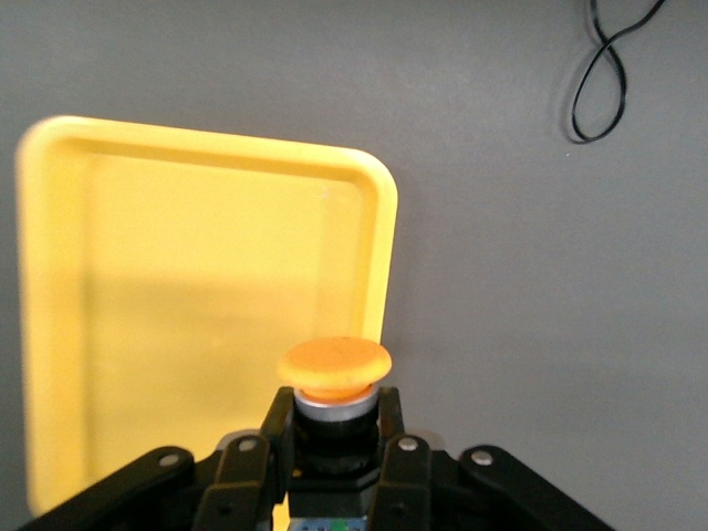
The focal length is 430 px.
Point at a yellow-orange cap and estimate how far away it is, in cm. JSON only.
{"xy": [333, 370], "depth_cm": 13.3}
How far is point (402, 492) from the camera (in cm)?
9.1
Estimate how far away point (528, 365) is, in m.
0.374
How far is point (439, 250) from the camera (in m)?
0.350
